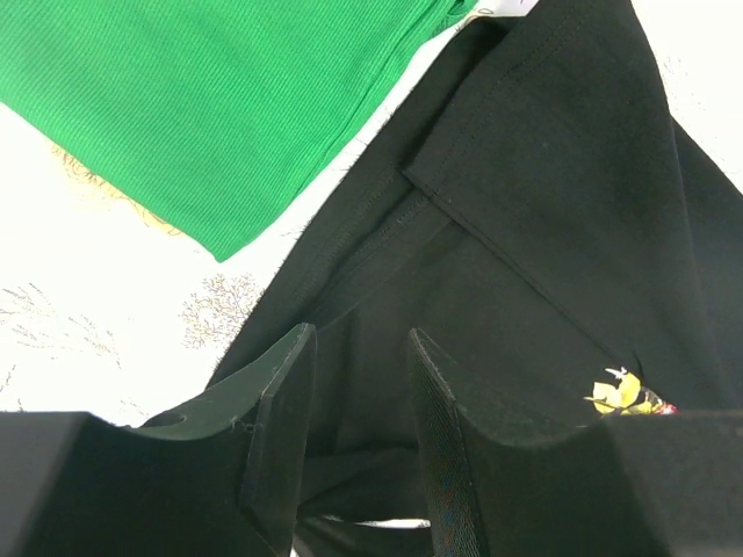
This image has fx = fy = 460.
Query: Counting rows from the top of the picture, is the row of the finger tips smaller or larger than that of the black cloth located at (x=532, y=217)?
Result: larger
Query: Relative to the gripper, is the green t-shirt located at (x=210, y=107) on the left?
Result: yes
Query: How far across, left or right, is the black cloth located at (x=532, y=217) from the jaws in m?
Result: right 0.095
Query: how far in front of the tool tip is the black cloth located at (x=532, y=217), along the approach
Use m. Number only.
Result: 0.109
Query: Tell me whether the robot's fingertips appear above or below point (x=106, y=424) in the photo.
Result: above
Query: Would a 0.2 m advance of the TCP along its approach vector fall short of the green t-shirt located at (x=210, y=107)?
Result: no
